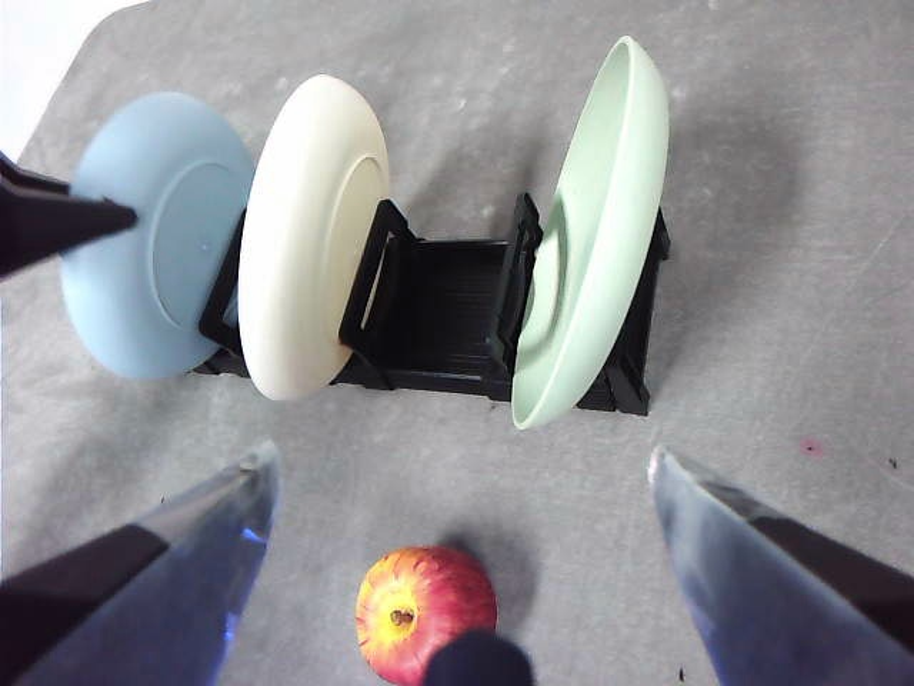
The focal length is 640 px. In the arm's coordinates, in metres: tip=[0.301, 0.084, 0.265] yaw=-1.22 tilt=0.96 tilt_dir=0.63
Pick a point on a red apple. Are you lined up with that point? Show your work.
Red apple: at (424, 612)
Where the gripper would land if lowered vertically: (641, 623)
Offset right in the picture ~ -0.098 m
Offset up in the picture ~ 0.001 m
Picture right, in the arm's axes = (cos(yaw), sin(yaw)) = (cos(-1.22), sin(-1.22)) = (0.344, -0.939)
Picture up, in the arm's axes = (-sin(yaw), cos(yaw)) = (0.939, 0.344)
Move = offset right * picture right + offset up * picture up = -0.098 * (0.344, -0.939) + 0.001 * (0.939, 0.344) = (-0.033, 0.092) m
New position = tip + move = (0.301, 0.084) + (-0.033, 0.092) = (0.268, 0.176) m
Length of the move = sqrt((-0.033)**2 + 0.092**2) = 0.098 m
Lined up (within 0.02 m)? 0.098 >= 0.02, so no
